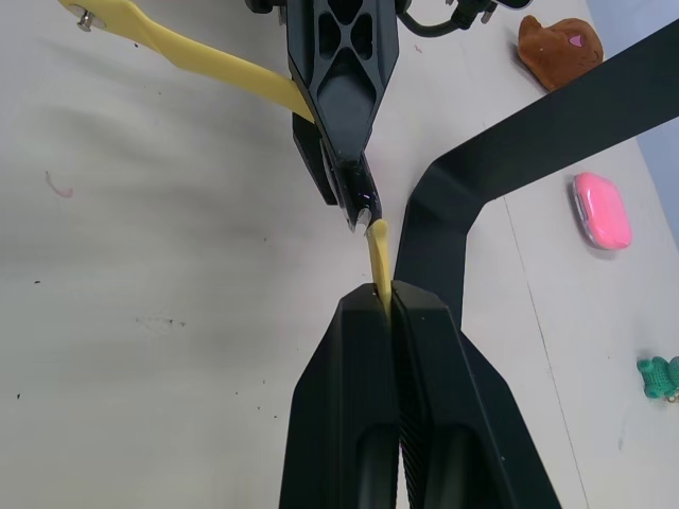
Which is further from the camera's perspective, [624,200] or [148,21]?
[624,200]

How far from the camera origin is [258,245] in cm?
18.5

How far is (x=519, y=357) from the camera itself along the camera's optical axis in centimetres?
27.4

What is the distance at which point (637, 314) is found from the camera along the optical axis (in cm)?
40.6

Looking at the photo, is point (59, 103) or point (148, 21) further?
point (59, 103)

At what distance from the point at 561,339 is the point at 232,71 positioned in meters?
0.301

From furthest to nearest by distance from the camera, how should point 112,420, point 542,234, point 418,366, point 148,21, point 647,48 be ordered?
point 542,234 → point 647,48 → point 112,420 → point 148,21 → point 418,366

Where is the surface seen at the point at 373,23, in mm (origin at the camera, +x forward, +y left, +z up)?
(108, -9, 59)

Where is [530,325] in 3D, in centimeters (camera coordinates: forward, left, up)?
(29.3, -13.5, -5.1)

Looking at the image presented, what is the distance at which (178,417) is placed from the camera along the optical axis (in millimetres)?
146

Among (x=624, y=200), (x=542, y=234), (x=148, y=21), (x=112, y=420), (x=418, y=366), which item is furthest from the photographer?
(x=624, y=200)

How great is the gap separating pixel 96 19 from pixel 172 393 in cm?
12.0

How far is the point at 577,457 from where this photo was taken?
27.8cm

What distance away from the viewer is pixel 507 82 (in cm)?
39.6

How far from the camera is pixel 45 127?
149mm

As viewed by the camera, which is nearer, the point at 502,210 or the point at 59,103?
the point at 59,103

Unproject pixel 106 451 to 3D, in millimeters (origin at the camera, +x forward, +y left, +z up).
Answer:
(131, 73, -63)

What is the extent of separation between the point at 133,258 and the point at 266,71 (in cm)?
8.7

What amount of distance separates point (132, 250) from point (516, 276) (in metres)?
0.252

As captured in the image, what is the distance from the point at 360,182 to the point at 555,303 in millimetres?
271

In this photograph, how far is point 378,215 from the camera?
0.111m

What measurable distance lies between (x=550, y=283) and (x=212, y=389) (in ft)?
0.897

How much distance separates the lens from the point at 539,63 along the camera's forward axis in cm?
41.9
